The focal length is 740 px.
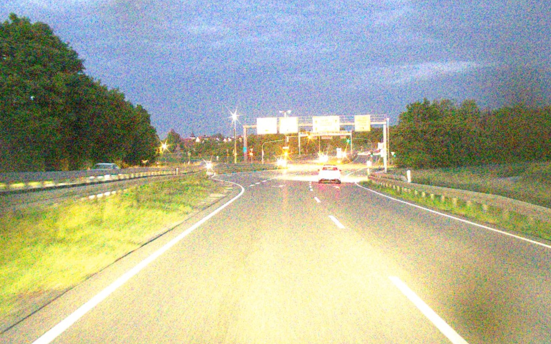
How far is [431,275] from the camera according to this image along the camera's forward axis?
9.88 meters

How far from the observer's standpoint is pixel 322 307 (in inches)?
306

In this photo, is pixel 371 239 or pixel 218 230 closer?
pixel 371 239

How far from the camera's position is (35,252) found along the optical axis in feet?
36.6

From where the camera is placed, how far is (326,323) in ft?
23.2

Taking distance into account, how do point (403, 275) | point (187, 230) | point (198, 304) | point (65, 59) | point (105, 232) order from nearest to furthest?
1. point (198, 304)
2. point (403, 275)
3. point (105, 232)
4. point (187, 230)
5. point (65, 59)

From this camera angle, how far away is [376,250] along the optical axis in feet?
41.9

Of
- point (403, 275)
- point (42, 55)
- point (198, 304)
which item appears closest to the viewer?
point (198, 304)

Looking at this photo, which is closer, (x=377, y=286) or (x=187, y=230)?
(x=377, y=286)

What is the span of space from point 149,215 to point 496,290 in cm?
1186

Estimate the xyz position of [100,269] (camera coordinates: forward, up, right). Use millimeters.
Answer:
(10472, -1309, -2467)

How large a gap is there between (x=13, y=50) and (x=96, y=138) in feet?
74.2

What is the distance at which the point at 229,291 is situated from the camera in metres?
8.72

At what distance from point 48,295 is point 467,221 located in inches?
513

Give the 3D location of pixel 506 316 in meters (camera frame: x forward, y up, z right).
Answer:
(7.30, -1.37, 2.30)

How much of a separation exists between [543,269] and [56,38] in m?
54.7

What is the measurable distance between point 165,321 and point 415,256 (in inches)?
232

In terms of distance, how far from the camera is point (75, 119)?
2461 inches

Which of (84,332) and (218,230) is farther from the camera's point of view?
(218,230)

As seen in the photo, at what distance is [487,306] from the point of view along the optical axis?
7792 millimetres

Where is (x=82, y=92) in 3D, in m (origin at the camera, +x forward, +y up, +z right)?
(64.63, 6.62, -16.83)

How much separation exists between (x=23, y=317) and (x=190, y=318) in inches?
67.6

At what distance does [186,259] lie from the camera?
38.0 ft
